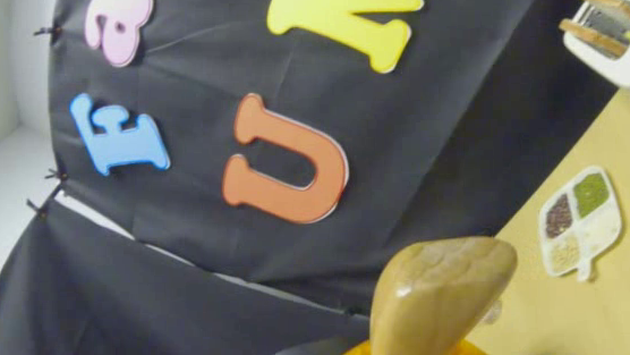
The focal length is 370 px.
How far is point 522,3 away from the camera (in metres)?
0.503

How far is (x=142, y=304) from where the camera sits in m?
0.954

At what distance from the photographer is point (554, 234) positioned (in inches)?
19.39

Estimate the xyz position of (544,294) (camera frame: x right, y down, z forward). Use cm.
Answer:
(35.2, 21.3, 46.6)

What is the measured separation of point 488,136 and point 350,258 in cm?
47.6

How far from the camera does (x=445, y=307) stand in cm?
7.7

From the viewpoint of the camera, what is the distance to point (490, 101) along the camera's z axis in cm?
62.4

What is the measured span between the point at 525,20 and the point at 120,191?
1.116m

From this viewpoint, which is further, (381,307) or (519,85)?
(519,85)

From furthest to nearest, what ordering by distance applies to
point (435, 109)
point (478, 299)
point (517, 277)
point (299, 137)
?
1. point (299, 137)
2. point (435, 109)
3. point (517, 277)
4. point (478, 299)

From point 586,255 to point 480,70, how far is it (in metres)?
0.418

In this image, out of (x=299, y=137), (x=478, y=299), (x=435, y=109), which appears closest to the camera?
(x=478, y=299)

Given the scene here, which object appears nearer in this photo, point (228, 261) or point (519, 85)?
point (519, 85)

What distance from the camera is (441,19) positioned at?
1.912ft

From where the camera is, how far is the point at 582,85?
0.537m

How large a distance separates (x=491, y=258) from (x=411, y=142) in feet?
2.207

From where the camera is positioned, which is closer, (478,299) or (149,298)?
(478,299)

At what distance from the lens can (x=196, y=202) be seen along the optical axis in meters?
0.938

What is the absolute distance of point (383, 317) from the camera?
84 millimetres

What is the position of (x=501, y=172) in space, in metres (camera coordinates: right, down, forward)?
(0.385, -0.013, 0.690)

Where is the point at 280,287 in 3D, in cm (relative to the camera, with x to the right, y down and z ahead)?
(-10.8, 34.3, 98.1)

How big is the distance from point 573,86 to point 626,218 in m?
0.337

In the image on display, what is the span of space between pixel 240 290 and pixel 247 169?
1.166ft
